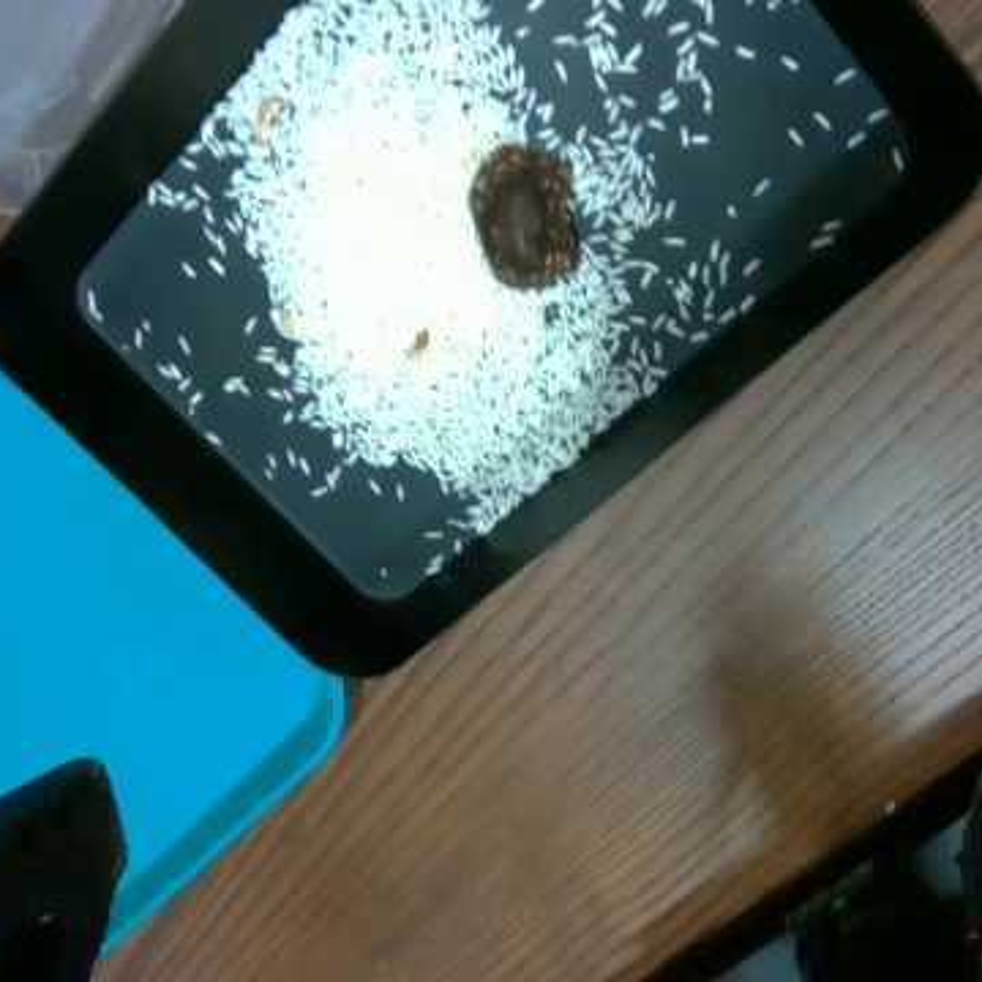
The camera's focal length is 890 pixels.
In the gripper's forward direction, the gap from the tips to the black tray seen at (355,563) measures 9.0 inches.
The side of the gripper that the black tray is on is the left.
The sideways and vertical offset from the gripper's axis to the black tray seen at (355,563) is 2.8 inches left and 3.9 inches down.
